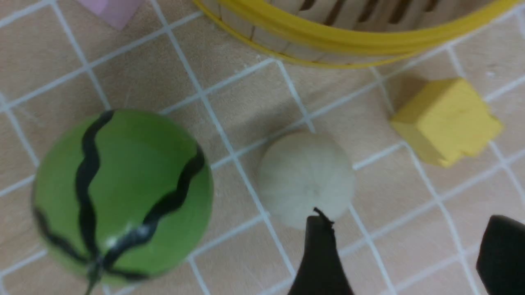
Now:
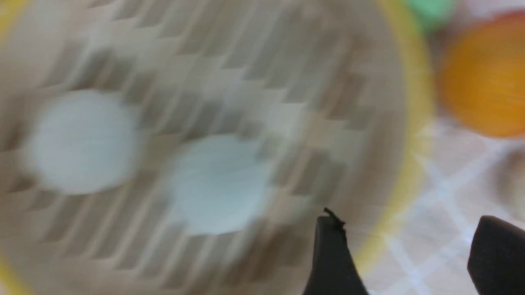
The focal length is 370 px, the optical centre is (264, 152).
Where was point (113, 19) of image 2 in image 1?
out of view
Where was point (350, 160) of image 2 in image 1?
out of view
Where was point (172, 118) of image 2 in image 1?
out of view
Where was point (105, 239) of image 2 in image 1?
out of view
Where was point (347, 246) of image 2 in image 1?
on the gripper
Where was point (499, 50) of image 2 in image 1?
out of view
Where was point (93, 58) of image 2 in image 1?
out of view
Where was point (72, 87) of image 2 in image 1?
out of view
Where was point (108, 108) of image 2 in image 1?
out of view
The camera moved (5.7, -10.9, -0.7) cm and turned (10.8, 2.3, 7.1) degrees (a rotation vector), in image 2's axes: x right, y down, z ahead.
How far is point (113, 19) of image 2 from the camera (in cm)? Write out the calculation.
Same point in image 1: out of view, so can't triangulate
Estimated depth ≈ 21.3 cm
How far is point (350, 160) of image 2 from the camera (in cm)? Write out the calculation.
Same point in image 1: out of view, so can't triangulate
Estimated depth ≈ 21.9 cm
